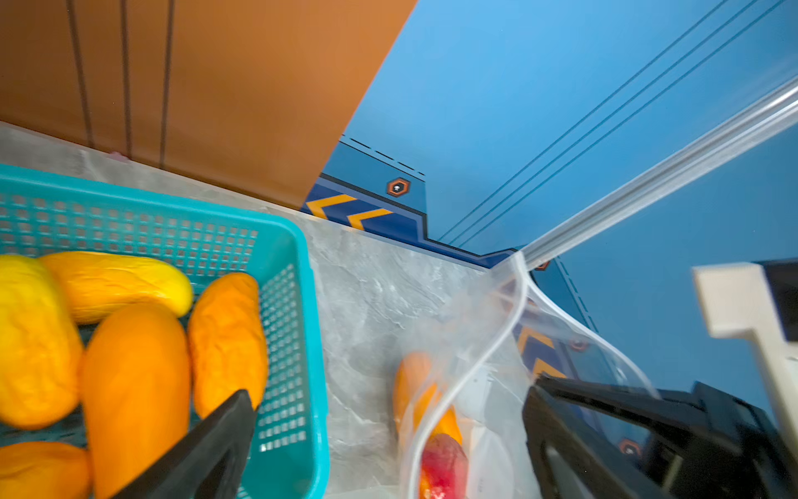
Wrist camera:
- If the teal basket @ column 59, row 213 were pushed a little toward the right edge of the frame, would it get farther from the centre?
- No.
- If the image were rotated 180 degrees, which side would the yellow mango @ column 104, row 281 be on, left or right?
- Right.
